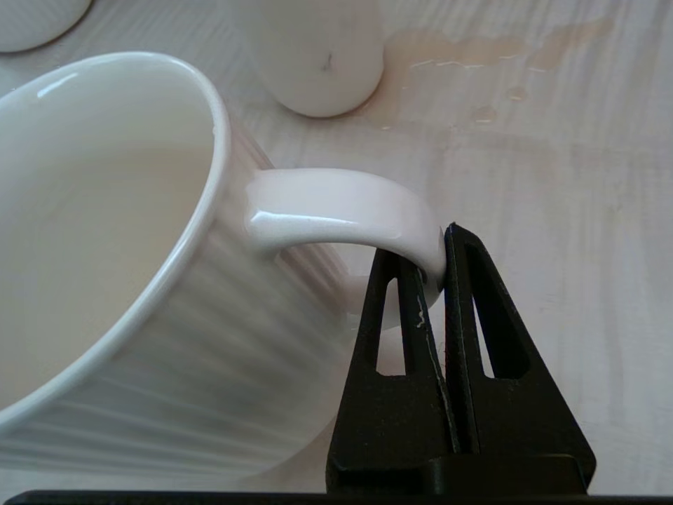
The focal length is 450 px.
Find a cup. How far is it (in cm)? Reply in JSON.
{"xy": [313, 39], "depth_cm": 18.9}
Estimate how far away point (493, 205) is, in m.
0.211
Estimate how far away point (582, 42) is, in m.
0.246
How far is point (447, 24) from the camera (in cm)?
26.3
